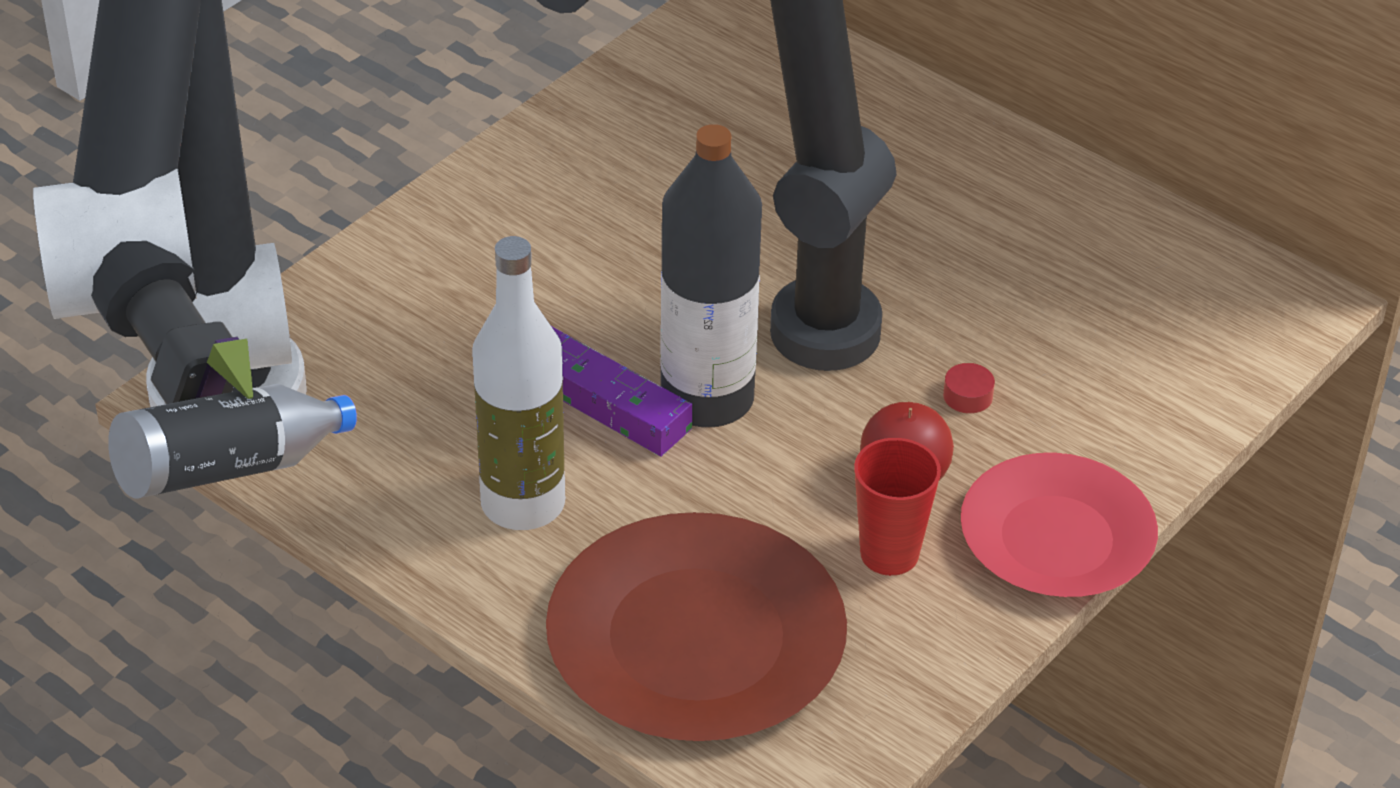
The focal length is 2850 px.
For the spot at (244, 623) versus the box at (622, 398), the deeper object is the spot at (244, 623).
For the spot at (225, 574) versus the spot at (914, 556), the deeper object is the spot at (225, 574).
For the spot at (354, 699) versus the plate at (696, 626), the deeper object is the spot at (354, 699).
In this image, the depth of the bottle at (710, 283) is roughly 2.50 meters.
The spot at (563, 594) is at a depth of 2.45 meters.
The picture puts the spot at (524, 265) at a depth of 2.34 meters.
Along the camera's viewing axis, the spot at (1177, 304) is 2.76 meters out.
